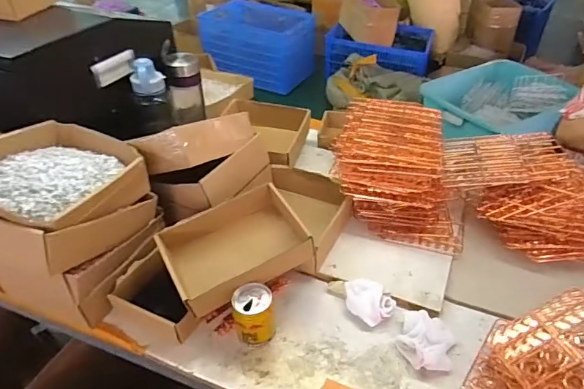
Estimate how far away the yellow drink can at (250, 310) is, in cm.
66.4
